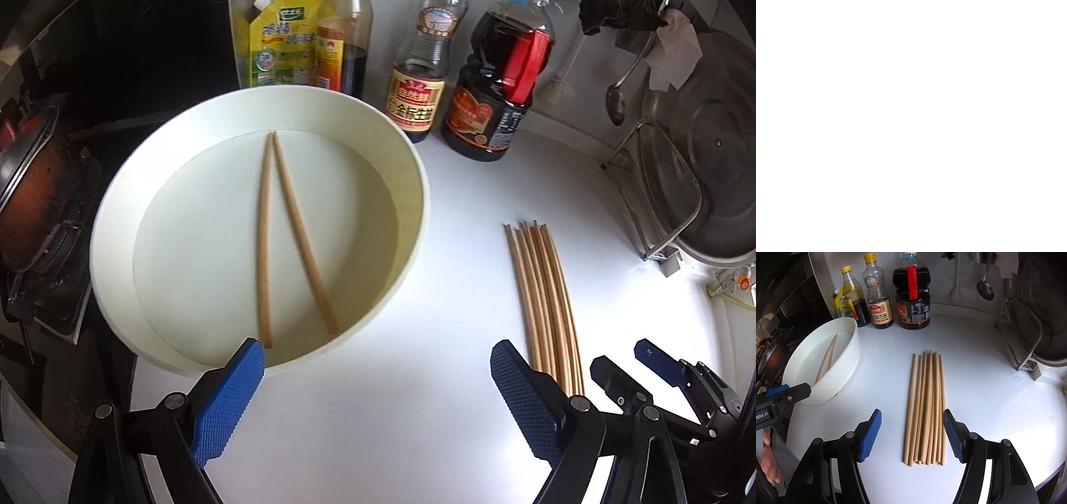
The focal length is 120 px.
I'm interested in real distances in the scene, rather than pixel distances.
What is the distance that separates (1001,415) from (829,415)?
14.88 inches

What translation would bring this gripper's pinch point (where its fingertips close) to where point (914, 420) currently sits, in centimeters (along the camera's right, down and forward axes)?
(0.3, 2.8, 7.6)

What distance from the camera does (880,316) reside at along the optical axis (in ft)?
1.014

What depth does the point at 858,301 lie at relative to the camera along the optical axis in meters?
0.288

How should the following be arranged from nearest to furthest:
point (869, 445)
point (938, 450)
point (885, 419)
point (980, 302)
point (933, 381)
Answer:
point (869, 445) → point (938, 450) → point (885, 419) → point (933, 381) → point (980, 302)

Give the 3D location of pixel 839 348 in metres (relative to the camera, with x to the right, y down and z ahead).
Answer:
(-0.212, -0.103, 0.291)

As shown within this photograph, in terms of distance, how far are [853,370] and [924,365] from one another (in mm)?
167

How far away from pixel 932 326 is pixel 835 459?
1.447ft

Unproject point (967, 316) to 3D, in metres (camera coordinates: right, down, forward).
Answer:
(0.210, -0.261, 0.371)

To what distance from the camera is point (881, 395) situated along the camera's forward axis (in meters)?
0.237

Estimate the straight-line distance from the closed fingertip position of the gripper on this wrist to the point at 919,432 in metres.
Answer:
0.080

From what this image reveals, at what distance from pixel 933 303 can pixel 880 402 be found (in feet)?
1.269

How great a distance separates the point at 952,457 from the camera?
0.170 m

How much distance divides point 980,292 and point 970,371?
24.9 cm

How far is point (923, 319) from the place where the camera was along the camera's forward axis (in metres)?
0.311

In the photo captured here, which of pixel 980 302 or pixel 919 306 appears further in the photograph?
pixel 980 302

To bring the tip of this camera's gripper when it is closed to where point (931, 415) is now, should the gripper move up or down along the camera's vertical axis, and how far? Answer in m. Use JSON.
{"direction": "down", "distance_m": 0.020}

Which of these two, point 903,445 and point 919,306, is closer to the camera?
point 903,445

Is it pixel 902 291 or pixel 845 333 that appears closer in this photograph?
pixel 902 291

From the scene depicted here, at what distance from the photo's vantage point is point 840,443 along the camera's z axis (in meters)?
0.062

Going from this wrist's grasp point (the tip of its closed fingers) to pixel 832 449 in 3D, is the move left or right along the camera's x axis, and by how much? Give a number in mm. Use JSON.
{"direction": "left", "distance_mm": 57}

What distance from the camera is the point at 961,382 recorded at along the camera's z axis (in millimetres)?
241

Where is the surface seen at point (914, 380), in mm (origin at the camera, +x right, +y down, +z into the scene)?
(4, -8, 248)

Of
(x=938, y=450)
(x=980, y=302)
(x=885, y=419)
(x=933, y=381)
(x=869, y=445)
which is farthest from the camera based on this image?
(x=980, y=302)

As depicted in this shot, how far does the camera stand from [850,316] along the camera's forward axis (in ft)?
1.286

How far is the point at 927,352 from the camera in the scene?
288 mm

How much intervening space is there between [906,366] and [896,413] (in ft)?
0.359
